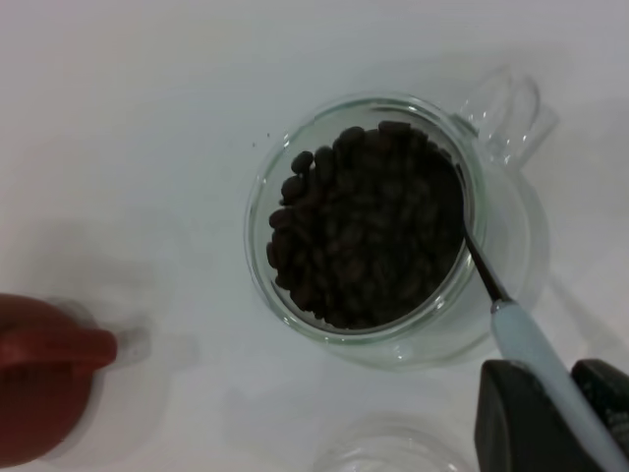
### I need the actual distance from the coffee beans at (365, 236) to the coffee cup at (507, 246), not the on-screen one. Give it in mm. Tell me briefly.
The distance is about 75 millimetres.

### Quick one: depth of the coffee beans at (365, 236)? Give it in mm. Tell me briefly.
Estimated at 213 millimetres.

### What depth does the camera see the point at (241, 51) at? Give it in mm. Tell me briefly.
344 millimetres, roughly.

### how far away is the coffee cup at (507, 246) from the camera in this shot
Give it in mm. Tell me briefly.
It's 253 millimetres away.

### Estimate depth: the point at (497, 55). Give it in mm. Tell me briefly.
Roughly 272 millimetres.

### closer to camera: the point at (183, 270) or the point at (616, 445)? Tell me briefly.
Pretty sure it's the point at (616, 445).

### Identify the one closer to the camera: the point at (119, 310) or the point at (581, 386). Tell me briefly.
The closer one is the point at (581, 386).

